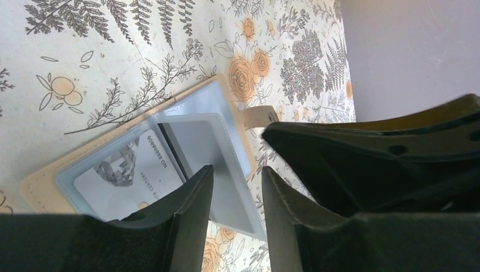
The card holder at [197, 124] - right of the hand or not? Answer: no
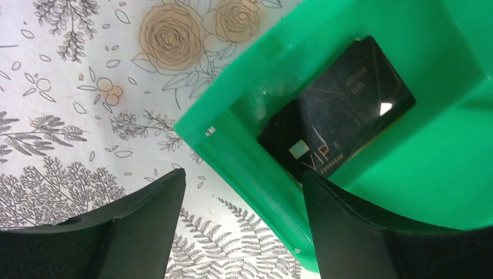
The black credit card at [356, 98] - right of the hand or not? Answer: yes
